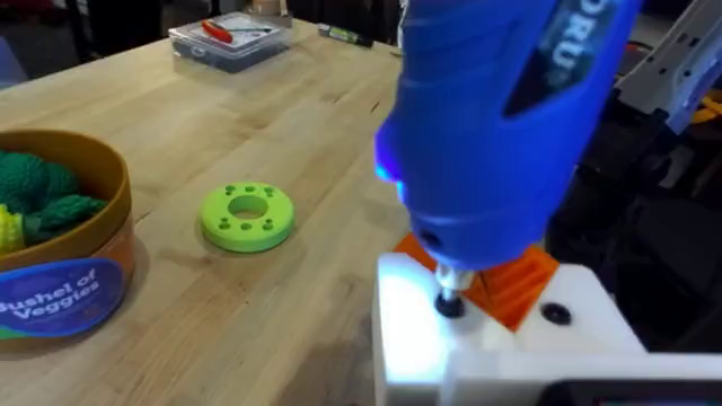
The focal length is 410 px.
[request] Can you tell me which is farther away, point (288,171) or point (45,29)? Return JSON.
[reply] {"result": "point (45,29)"}
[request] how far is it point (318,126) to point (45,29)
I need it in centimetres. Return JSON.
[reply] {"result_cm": 310.6}
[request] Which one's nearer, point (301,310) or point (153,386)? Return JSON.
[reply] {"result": "point (153,386)"}
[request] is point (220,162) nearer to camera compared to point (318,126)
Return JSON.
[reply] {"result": true}
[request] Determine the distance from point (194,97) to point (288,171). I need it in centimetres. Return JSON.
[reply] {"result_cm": 22.4}
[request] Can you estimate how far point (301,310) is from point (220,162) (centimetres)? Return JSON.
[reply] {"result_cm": 23.1}
